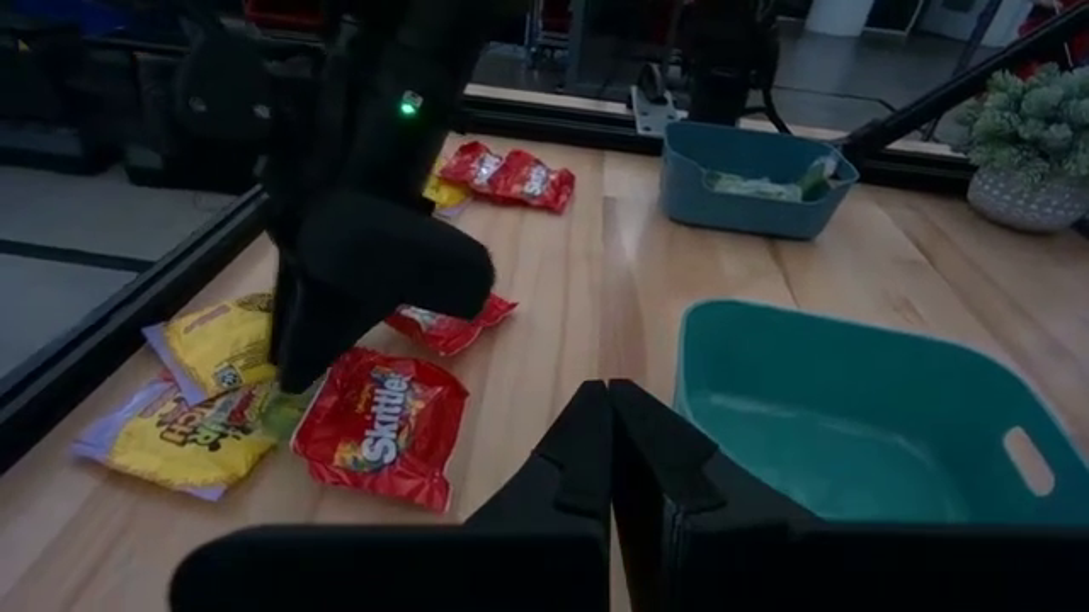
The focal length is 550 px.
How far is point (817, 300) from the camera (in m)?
0.40
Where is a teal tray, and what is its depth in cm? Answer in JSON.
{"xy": [868, 415], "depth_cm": 28.6}
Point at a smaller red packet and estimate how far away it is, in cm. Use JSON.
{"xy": [376, 434], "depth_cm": 23.8}
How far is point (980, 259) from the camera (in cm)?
47.3
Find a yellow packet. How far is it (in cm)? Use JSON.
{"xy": [188, 447], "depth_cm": 23.5}
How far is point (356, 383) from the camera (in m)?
0.26
